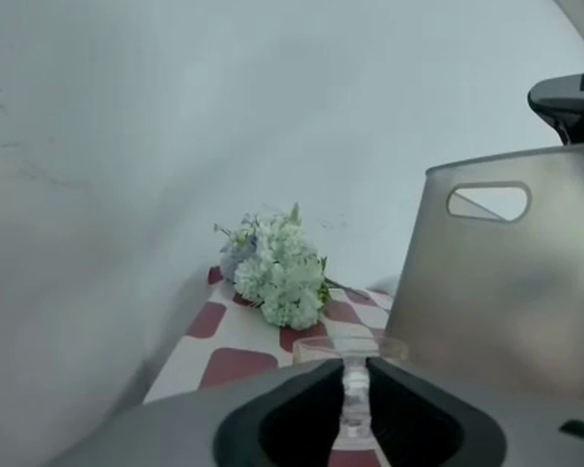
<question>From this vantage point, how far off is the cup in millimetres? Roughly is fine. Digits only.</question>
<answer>89</answer>
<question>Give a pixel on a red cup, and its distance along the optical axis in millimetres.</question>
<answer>No red cup visible.</answer>
